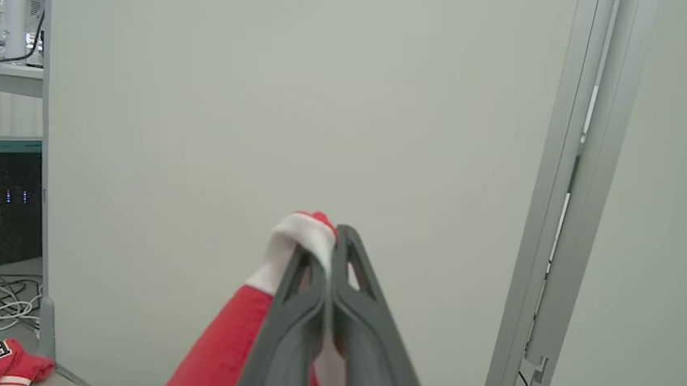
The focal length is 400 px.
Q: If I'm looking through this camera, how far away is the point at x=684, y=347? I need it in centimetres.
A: 43
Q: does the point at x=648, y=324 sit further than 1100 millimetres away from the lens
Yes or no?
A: no
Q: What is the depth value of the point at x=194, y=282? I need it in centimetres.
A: 70
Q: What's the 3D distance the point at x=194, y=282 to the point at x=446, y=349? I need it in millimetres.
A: 427
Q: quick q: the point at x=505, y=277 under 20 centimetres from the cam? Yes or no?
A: no
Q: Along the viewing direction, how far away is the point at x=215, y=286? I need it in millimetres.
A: 682
